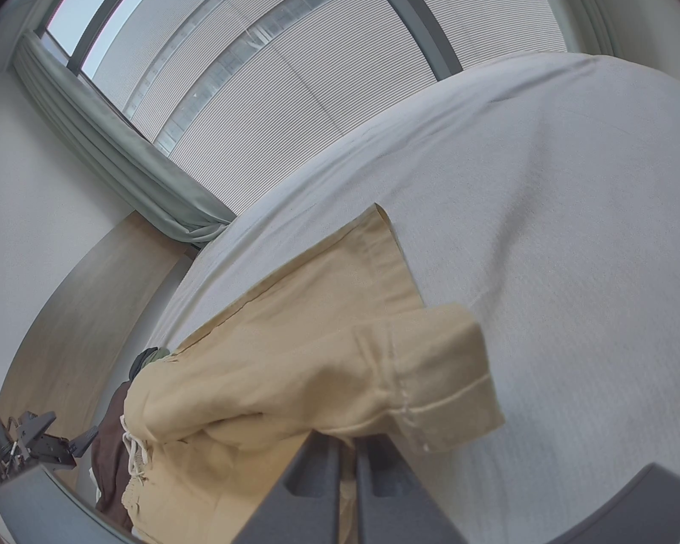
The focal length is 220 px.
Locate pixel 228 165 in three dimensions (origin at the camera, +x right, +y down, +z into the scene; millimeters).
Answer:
(-584, -568, 1050)

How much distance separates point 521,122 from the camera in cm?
18.1

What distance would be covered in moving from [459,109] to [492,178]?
278 mm

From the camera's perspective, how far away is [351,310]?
0.148 metres

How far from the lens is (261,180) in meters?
1.115

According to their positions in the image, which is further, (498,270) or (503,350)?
(498,270)

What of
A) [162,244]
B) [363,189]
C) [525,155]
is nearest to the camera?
[525,155]

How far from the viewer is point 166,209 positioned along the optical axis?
0.982m

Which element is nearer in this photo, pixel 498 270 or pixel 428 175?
pixel 498 270

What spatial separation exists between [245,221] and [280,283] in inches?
26.70

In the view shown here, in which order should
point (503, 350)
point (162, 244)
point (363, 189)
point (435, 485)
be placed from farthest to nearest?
1. point (162, 244)
2. point (363, 189)
3. point (503, 350)
4. point (435, 485)

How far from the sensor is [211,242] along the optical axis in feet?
3.610

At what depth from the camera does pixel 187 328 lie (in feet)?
1.372

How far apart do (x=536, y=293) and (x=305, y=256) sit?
0.671 ft

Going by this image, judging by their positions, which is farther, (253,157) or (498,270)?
(253,157)

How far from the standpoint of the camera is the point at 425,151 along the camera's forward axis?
262 mm

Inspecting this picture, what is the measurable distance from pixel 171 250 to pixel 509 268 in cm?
141.1

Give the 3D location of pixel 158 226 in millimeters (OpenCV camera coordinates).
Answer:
(-980, -268, 995)

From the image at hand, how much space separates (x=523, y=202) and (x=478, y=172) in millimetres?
64

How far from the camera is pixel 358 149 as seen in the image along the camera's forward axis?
492 millimetres

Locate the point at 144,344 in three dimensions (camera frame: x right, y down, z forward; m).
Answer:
(-0.883, 0.302, 0.763)

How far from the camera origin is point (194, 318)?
16.75 inches

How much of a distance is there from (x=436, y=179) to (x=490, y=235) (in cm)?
10.4
